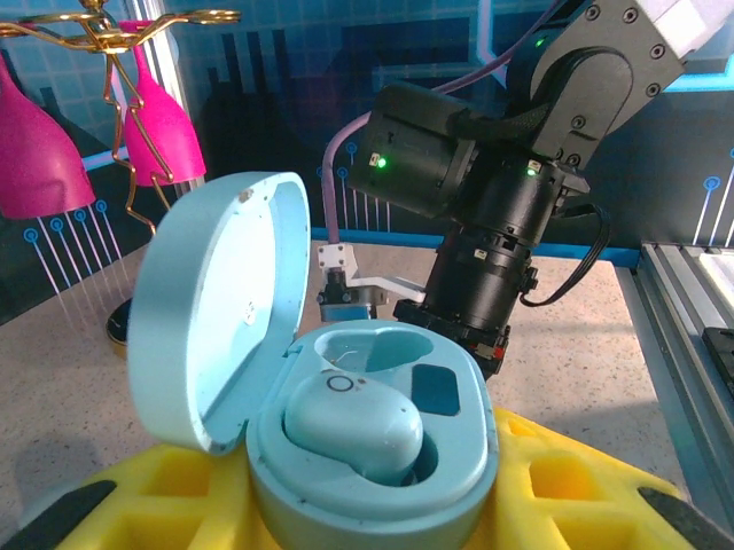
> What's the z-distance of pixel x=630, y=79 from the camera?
21.1 centimeters
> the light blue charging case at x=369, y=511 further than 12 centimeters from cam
no
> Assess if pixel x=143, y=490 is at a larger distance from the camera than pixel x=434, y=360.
no
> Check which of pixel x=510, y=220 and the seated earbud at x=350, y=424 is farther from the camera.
pixel x=510, y=220
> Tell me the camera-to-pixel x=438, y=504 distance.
6.2 centimeters
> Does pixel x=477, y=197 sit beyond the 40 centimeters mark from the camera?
no
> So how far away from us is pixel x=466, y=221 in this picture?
26.8 centimeters
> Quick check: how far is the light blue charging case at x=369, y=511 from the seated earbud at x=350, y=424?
1.2 centimeters
